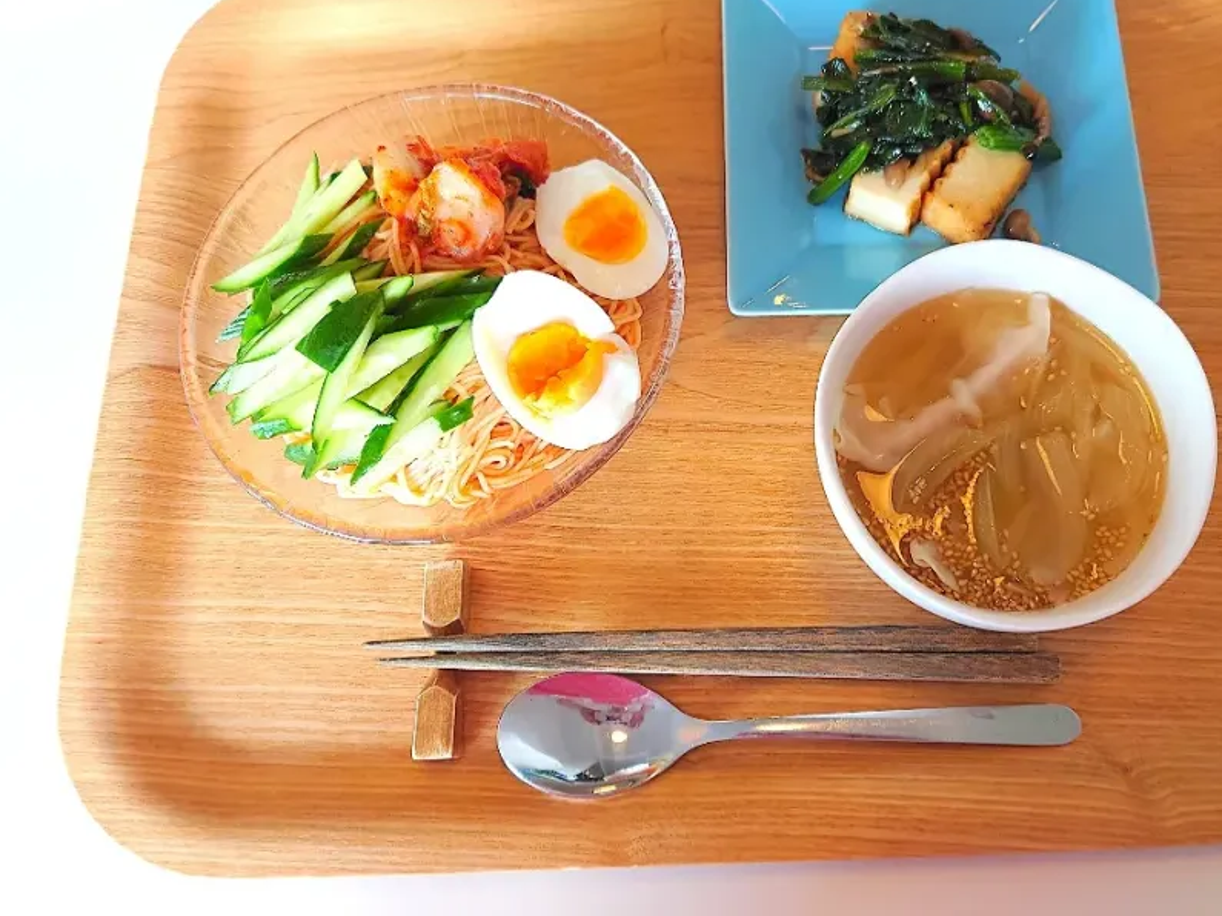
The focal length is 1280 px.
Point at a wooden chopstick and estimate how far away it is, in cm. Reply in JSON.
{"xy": [763, 664], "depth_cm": 40.2}
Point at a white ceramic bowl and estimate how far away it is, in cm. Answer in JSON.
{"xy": [1125, 332], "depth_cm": 39.7}
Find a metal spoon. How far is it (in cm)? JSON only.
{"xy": [658, 733], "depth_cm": 39.6}
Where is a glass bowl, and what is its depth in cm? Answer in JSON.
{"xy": [277, 203], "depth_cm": 45.9}
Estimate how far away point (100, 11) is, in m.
0.532
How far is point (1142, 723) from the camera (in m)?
0.403
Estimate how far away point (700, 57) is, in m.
0.495
